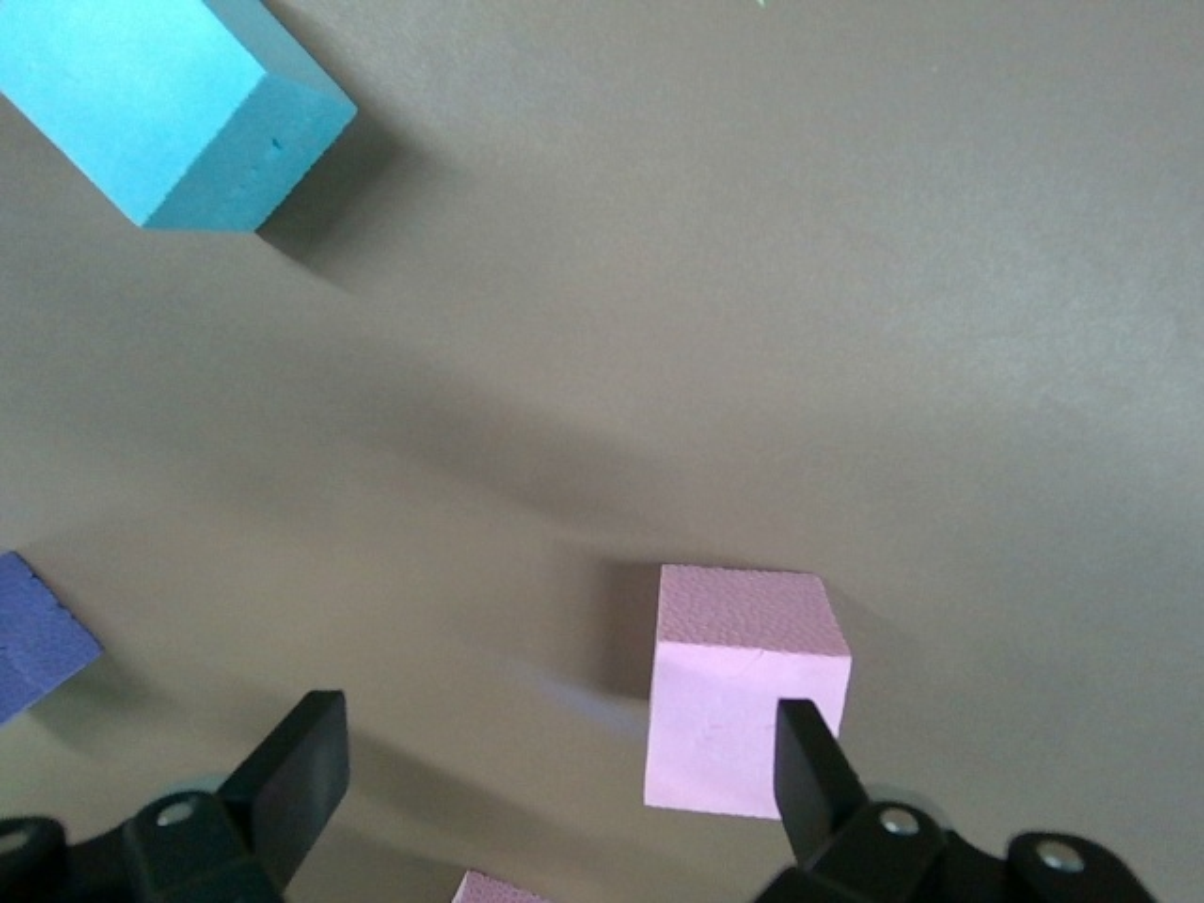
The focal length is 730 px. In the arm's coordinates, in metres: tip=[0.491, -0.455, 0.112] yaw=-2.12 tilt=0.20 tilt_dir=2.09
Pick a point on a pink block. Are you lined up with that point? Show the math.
Pink block: at (749, 640)
Spot straight below the gripper: (610, 540)
Gap right in the image: about 0.048 m
Gap up in the image: about -0.012 m
Image right, in the arm's axes = (cos(yaw), sin(yaw)) = (cos(-2.12), sin(-2.12)) = (-0.522, -0.853)
Image up, in the arm's axes = (-sin(yaw), cos(yaw)) = (0.853, -0.522)
Move = gap right * image right + gap up * image up = 0.048 * (-0.522, -0.853) + (-0.012) * (0.853, -0.522) = (-0.035, -0.035) m
New position = tip + move = (0.491, -0.455) + (-0.035, -0.035) = (0.456, -0.490) m
Length of the move = sqrt((-0.035)^2 + (-0.035)^2) = 0.049 m
Lined up (within 0.02 m)? 0.049 >= 0.02, so no
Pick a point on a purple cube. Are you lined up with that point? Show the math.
Purple cube: at (47, 644)
Spot straight below the gripper: (610, 540)
Gap right in the image: about -0.233 m
Gap up in the image: about -0.045 m
Image right, in the arm's axes = (cos(yaw), sin(yaw)) = (cos(-2.12), sin(-2.12)) = (-0.522, -0.853)
Image up, in the arm's axes = (-sin(yaw), cos(yaw)) = (0.853, -0.522)
Move = gap right * image right + gap up * image up = -0.233 * (-0.522, -0.853) + (-0.045) * (0.853, -0.522) = (0.083, 0.222) m
New position = tip + move = (0.491, -0.455) + (0.083, 0.222) = (0.574, -0.233) m
Length of the move = sqrt(0.083^2 + 0.222^2) = 0.237 m
Lined up (within 0.02 m)? 0.237 >= 0.02, so no
